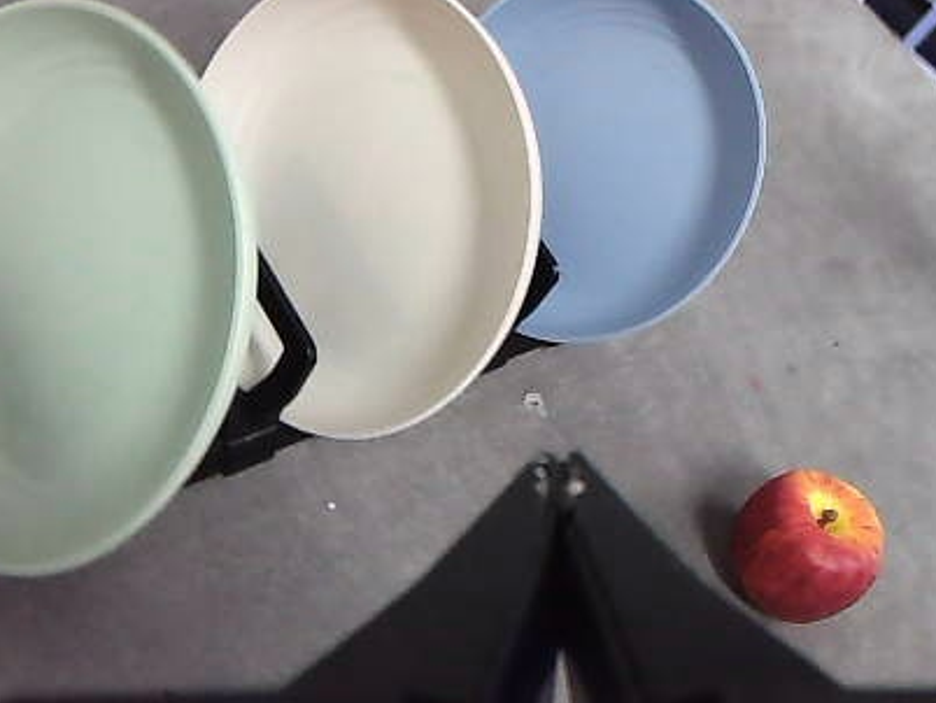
For the apple, is its width over 5 centimeters?
A. Yes
B. No
A.
Let me check the distance from the plate at 52,226 to the apple at 806,536.
A. 18.4 centimeters
B. 141.3 centimeters
C. 71.5 centimeters
D. 36.2 centimeters
D.
